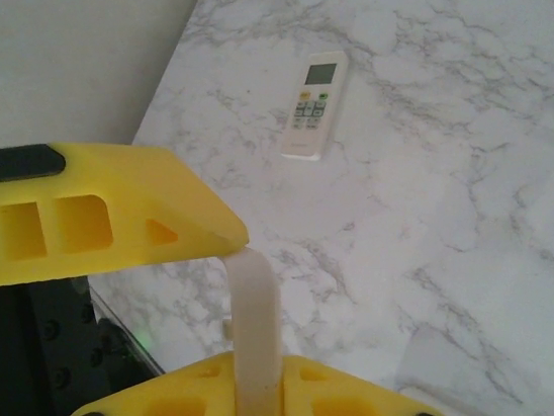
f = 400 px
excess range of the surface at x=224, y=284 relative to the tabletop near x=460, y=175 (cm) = 12.3
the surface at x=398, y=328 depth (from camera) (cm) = 36.3
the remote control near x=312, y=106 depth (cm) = 46.8
